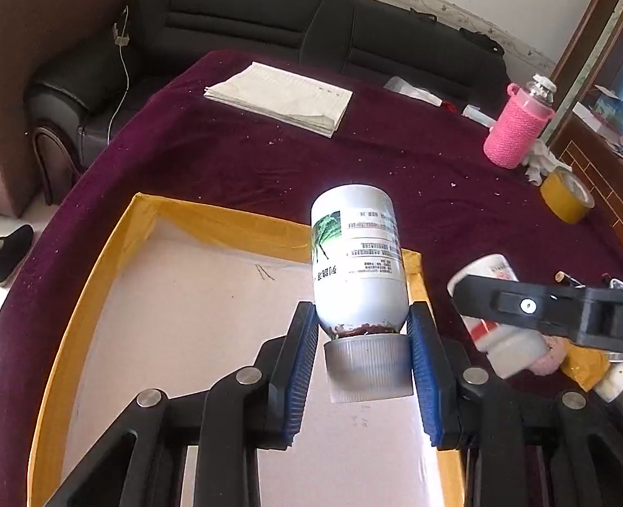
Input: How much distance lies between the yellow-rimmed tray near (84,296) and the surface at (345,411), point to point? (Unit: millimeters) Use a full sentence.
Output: The direct distance between the yellow-rimmed tray near (84,296) and the surface at (345,411) works out to 172 millimeters.
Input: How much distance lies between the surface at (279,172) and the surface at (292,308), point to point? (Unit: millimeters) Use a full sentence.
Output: The direct distance between the surface at (279,172) and the surface at (292,308) works out to 164 millimeters.
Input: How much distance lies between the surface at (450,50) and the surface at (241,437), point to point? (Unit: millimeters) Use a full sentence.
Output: The direct distance between the surface at (450,50) and the surface at (241,437) works out to 1612 millimeters.
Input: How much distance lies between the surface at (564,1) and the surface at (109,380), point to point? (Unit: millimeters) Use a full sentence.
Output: The direct distance between the surface at (564,1) and the surface at (109,380) works out to 2169 millimeters.
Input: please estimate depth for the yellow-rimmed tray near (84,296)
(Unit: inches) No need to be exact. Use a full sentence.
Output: The yellow-rimmed tray near (84,296) has a depth from the camera of 6 inches.
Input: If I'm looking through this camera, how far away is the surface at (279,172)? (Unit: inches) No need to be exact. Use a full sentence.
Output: The camera sees the surface at (279,172) at a depth of 14 inches.
